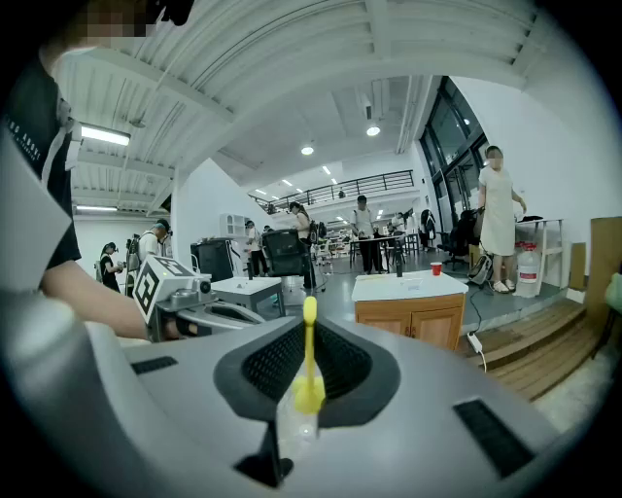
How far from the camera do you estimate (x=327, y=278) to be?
10.324 feet

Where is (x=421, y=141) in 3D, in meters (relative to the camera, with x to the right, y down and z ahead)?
(4.358, -4.099, 4.276)

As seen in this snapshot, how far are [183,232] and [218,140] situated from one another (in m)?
1.714

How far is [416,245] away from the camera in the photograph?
5005mm

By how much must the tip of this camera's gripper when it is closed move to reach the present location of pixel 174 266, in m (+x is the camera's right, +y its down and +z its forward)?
(-0.202, -0.019, 0.070)

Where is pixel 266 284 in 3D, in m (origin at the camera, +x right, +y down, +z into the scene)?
(-0.387, 0.344, 1.231)

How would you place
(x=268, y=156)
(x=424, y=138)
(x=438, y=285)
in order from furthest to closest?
(x=268, y=156), (x=424, y=138), (x=438, y=285)

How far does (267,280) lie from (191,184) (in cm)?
307.4

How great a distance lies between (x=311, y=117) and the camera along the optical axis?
179.46 inches

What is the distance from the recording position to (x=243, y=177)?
718.3cm

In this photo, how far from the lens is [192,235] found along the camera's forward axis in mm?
2566

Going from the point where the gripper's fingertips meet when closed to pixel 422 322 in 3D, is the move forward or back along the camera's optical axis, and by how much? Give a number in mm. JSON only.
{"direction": "forward", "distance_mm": 488}

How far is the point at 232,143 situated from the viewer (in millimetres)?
5253

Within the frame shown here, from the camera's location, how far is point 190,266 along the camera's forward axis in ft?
7.317

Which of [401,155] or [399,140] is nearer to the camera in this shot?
[399,140]

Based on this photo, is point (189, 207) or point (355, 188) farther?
point (355, 188)

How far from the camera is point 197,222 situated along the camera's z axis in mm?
2755

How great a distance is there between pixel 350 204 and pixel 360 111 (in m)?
3.806

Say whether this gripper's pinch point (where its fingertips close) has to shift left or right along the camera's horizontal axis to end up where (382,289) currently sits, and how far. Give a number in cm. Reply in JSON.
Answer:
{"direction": "right", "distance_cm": 43.2}

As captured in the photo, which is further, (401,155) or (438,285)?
(401,155)

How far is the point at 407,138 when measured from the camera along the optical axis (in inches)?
175.73

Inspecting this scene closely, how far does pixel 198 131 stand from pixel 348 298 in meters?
3.321

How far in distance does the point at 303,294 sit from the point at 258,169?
7.542 m

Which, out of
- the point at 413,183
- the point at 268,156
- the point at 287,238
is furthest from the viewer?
the point at 268,156

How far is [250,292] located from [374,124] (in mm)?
6918

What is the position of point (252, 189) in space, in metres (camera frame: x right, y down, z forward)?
(-3.205, -3.046, 7.414)

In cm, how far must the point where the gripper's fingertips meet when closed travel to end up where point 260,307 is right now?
201.1
